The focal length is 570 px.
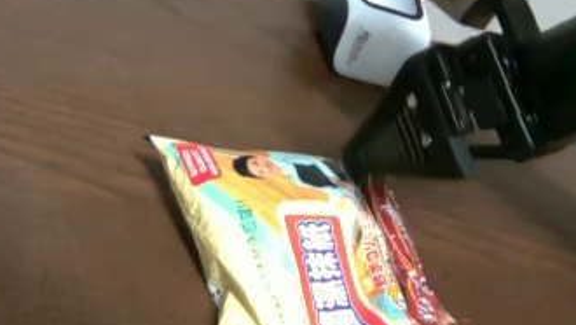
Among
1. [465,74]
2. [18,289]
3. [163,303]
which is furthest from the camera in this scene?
[465,74]

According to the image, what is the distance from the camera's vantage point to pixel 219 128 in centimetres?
38.8

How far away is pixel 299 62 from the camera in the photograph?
50.5 cm

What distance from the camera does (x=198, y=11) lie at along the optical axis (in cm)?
49.7

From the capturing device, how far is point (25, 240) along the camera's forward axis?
262 mm

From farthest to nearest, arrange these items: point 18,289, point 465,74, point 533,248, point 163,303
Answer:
point 533,248 > point 465,74 > point 163,303 > point 18,289

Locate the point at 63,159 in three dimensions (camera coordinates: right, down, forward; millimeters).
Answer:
(-125, -1, 309)

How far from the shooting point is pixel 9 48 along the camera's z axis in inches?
14.09

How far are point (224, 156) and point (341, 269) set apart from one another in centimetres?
8.3

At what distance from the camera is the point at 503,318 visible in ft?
1.203

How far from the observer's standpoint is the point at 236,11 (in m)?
0.527

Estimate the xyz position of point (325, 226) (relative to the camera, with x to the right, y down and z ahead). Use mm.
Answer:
(19, 33, 294)

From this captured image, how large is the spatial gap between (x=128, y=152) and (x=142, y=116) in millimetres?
38

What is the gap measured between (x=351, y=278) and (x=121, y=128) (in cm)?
16.8

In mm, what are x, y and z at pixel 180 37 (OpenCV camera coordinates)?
(-87, -100, 453)

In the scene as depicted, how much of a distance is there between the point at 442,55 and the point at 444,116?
3.3cm

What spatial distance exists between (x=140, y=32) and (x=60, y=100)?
115mm

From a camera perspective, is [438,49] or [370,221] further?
[370,221]

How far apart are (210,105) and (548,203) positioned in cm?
31.0

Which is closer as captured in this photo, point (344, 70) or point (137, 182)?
point (137, 182)

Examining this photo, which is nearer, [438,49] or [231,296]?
[231,296]

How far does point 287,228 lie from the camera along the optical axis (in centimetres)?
28.0

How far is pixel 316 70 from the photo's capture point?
1.662ft
